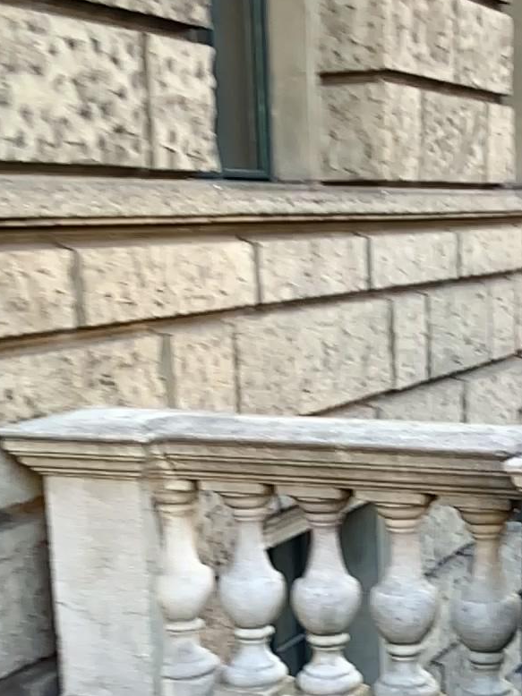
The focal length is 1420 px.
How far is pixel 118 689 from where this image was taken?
14.3 feet

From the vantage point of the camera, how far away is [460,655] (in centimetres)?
393

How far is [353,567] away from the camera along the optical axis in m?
4.08

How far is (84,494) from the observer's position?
4.29 m

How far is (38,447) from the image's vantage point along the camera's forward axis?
14.0 ft

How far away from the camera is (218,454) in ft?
13.6

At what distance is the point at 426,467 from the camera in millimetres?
3838

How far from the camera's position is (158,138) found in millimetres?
5173
